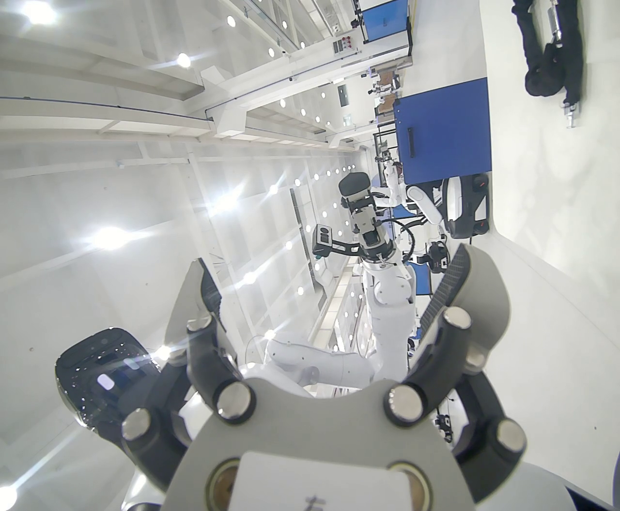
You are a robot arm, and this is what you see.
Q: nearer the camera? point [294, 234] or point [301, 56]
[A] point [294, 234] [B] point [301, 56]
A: B
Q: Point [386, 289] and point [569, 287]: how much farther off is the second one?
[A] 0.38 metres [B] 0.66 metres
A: B
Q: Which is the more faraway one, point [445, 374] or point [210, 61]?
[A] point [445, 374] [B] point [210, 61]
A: B
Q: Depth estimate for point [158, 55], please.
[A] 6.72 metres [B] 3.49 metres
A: B
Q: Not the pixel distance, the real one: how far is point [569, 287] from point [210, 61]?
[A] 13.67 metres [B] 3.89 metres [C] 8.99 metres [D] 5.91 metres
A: D
